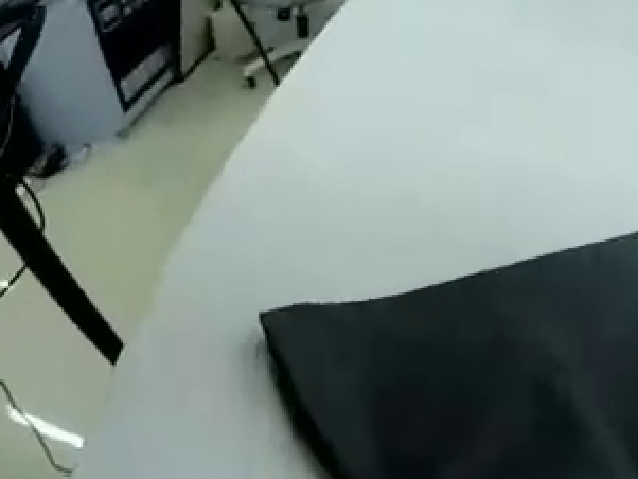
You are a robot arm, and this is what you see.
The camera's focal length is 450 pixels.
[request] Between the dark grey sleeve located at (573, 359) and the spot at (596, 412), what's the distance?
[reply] approximately 2.2 centimetres
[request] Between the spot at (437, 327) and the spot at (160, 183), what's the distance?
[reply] approximately 154.6 centimetres
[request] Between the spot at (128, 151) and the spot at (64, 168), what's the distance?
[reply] approximately 33.8 centimetres
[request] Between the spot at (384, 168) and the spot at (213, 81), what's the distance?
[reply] approximately 208.4 centimetres
